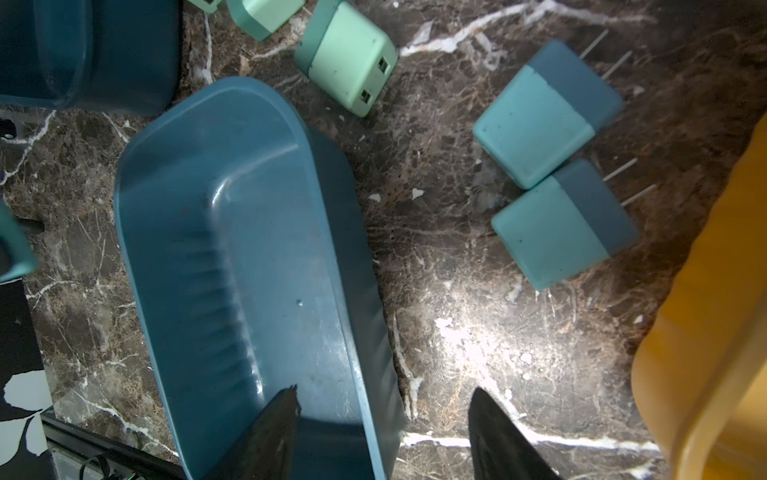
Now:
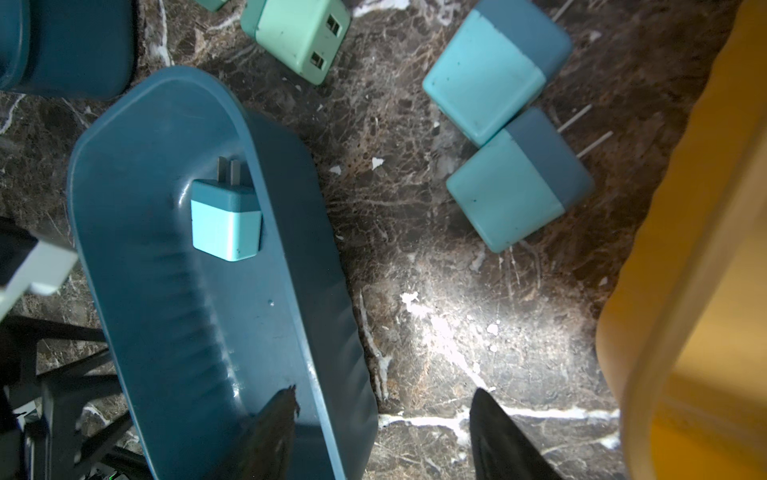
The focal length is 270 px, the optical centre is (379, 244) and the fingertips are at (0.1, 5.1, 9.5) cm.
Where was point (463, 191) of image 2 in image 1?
[509, 230]
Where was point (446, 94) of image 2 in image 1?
[496, 140]
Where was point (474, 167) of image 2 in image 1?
[521, 208]
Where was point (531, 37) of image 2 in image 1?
[584, 95]
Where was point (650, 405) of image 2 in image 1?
[703, 448]
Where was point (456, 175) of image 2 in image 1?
[501, 214]
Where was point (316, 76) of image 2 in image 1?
[362, 110]
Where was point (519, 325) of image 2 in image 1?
[553, 356]
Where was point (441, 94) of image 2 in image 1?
[491, 140]
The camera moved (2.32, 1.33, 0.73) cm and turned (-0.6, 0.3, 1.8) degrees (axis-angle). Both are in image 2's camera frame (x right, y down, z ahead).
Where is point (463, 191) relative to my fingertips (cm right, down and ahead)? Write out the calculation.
Same point in image 1: (509, 230)
Lens distortion: small
Corrected for the turn = (509, 230) rotated by (0.6, -0.3, -1.8) degrees = (507, 223)
Disparity in x = 507 - 463 = 44 px
Pixels from centre = 507 - 379 = 128 px
Depth = (focal length * move right - pixels from centre * move ahead) / disparity = (270 * 2.32 - 128 * 0.73) / 44 = (626.4 - 93.44) / 44 = 532.96 / 44 = 12.1 cm
Right of the camera ≈ 3.8 cm
Down from the camera ≈ -2.2 cm
From the fingertips = (right, down, depth) - fingertips = (3.8, -2.2, 12.1) - (0.1, 5.1, 9.5) = (3.7, -7.3, 2.6) cm
Between the fingers? no
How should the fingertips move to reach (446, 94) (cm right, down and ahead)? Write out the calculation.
Same point in image 1: (496, 140)
Lens distortion: small
Corrected for the turn = (496, 140) rotated by (0.6, -0.3, -1.8) degrees = (491, 133)
Disparity in x = 491 - 446 = 45 px
Pixels from centre = 491 - 379 = 112 px
Depth = (focal length * move right - pixels from centre * move ahead) / disparity = (270 * 2.32 - 112 * 0.73) / 45 = (626.4 - 81.76) / 45 = 544.64 / 45 = 12.1 cm
Right of the camera ≈ 3.0 cm
Down from the camera ≈ -6.3 cm
From the fingertips = (right, down, depth) - fingertips = (3.0, -6.3, 12.1) - (0.1, 5.1, 9.5) = (2.9, -11.4, 2.6) cm
Between the fingers? no
